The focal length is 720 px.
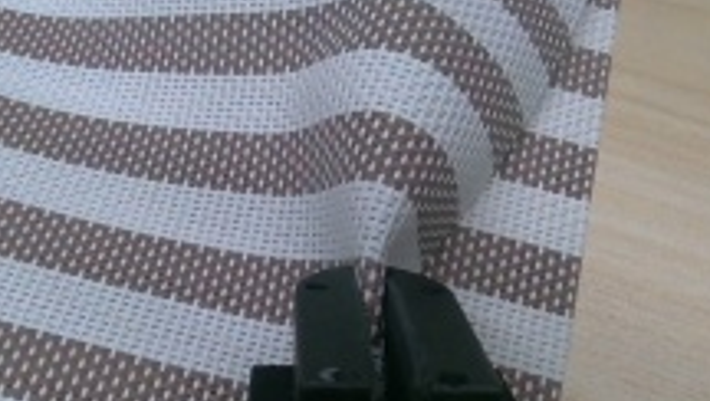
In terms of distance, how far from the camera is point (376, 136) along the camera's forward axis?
0.099 meters

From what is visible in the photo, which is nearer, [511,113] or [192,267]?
[192,267]

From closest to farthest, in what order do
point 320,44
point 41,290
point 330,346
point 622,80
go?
point 330,346, point 41,290, point 320,44, point 622,80

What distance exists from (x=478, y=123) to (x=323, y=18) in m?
0.033

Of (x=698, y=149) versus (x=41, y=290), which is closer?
(x=41, y=290)

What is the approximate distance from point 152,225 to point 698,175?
0.098m

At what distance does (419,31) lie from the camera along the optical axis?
0.405 feet

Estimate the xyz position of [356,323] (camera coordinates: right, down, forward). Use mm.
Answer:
(0, 14, 83)

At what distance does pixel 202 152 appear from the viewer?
4.78 inches

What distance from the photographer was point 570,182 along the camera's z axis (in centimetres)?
13.4

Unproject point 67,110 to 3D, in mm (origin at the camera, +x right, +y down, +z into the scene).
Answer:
(-53, -16, 128)

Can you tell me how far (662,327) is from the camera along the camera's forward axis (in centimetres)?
12.2

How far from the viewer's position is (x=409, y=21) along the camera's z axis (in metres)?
0.123

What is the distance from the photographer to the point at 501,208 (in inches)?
4.49

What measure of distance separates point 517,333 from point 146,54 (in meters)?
0.085

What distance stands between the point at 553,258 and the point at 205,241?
55 millimetres

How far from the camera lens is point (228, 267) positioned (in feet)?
0.347

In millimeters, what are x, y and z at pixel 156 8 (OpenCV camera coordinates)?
(-39, -37, 141)

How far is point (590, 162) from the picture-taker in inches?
5.38

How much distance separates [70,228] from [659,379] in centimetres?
9.7

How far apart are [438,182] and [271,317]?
30mm

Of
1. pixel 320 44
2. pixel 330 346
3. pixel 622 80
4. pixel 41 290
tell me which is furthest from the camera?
pixel 622 80
